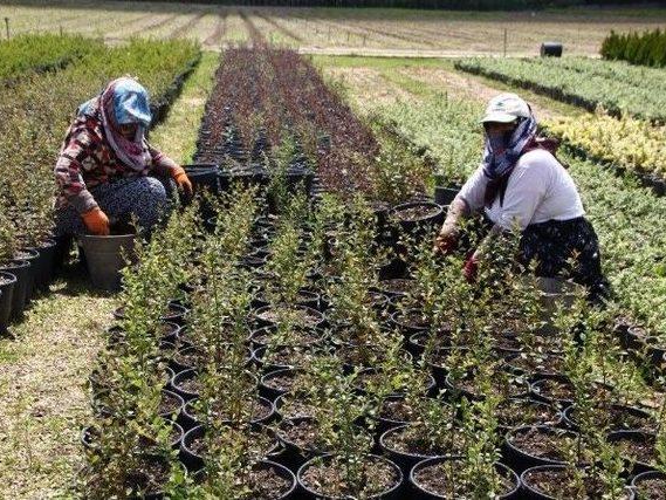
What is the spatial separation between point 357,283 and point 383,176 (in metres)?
3.04

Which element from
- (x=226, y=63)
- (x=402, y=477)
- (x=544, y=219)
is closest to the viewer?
(x=402, y=477)

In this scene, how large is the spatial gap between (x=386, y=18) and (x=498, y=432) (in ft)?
155

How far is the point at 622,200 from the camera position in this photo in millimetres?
7916

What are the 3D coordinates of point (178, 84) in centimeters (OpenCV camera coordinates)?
(-266, -285, 1802)

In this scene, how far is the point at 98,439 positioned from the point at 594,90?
15906 millimetres

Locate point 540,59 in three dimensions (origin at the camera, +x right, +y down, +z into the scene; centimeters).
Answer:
(551, -507, 2781)

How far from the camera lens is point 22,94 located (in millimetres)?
13411

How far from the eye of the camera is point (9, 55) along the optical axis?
18.8 m

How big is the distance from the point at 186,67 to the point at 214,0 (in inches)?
1494

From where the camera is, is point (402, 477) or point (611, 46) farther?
point (611, 46)

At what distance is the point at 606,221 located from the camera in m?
7.18

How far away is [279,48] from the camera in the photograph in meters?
25.7

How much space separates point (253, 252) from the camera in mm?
6667

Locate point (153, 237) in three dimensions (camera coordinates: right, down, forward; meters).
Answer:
(-0.92, -0.07, 5.40)

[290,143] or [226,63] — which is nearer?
[290,143]

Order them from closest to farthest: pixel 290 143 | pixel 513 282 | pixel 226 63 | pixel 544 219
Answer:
pixel 513 282 < pixel 544 219 < pixel 290 143 < pixel 226 63

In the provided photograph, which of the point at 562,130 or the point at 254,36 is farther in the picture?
the point at 254,36

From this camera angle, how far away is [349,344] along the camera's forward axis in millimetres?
4781

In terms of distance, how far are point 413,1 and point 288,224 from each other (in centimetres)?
5252

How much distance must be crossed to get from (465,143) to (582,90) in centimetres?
818

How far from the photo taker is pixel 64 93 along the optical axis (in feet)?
42.8

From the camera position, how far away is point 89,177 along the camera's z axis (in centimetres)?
666
